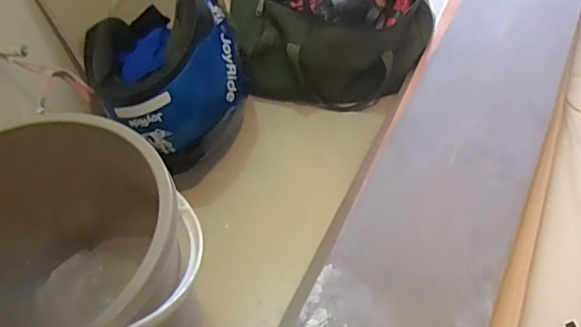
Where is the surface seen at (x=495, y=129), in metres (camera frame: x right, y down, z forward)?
(0.318, -0.052, 0.797)

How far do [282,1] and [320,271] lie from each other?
1.745 feet

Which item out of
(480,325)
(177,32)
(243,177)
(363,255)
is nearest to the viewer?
(480,325)

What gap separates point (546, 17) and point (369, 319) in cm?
68.6

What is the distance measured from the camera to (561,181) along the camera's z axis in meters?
0.847

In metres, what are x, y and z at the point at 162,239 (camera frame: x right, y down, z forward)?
(-0.119, 0.071, 0.486)

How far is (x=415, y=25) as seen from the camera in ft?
3.069

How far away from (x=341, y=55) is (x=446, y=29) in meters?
0.219

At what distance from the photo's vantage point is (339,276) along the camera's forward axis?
0.672 m

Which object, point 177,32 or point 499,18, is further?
point 499,18

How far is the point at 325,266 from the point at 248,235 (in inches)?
6.66

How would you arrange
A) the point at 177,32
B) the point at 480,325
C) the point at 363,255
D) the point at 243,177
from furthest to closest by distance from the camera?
the point at 243,177 > the point at 177,32 > the point at 363,255 > the point at 480,325

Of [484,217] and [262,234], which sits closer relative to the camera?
[484,217]

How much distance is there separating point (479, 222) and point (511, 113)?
227mm

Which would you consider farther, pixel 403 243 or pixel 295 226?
pixel 295 226

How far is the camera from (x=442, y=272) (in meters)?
0.644

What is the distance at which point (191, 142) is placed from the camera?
2.613 ft

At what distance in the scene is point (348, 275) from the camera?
668mm

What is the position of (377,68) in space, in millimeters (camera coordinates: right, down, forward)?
(157, -169, 931)

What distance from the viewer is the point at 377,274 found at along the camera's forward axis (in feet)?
2.163

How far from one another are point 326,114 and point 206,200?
291mm

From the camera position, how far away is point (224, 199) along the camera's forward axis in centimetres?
86.0

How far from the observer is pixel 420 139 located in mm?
786
